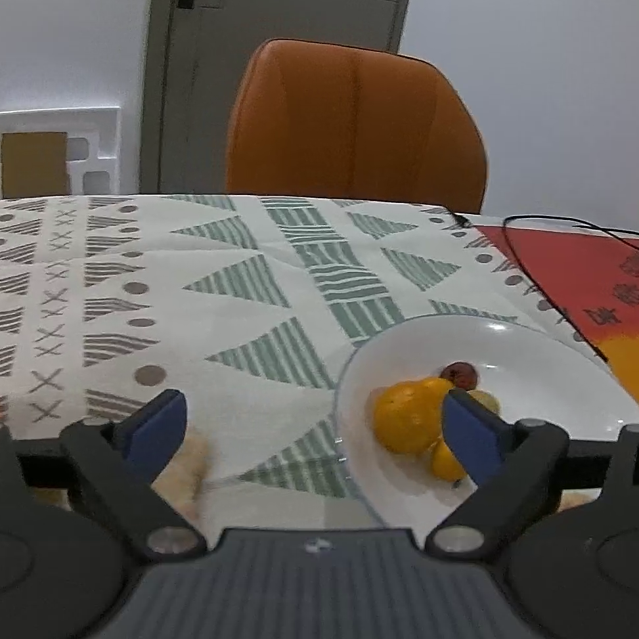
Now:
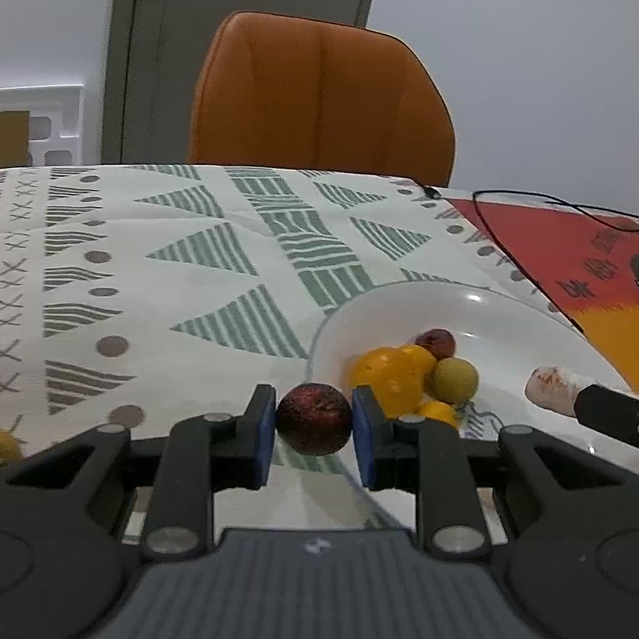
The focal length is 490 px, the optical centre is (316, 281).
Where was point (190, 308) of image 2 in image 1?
[224, 340]
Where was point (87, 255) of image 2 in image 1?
[125, 286]
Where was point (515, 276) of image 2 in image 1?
[542, 306]
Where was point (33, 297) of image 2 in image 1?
[74, 326]
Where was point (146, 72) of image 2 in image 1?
[182, 94]
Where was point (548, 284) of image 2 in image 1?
[574, 312]
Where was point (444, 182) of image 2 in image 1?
[477, 207]
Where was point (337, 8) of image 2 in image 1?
[369, 29]
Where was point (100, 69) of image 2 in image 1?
[137, 91]
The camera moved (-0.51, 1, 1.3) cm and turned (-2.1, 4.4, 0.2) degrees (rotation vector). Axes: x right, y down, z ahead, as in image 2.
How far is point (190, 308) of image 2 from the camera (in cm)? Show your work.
Match in image 1: (224, 340)
Lens distortion: small
Corrected for the turn = (224, 340) rotated by (2.1, -4.4, -0.2) degrees = (185, 323)
Shift in y = 323 − 308 = 15 px
Pixels from centre = 323 − 281 = 42 px
Depth = (focal length × move down − pixels from centre × move ahead) ÷ shift = (490 × 1 − 42 × 1.3) ÷ 15 = (490 − 54.6) ÷ 15 = 435.4 ÷ 15 = 29.0 cm
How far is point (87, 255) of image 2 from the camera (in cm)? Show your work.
Match in image 1: (125, 286)
Lens distortion: too large to triangulate
Estimated depth ≈ 31.1 cm
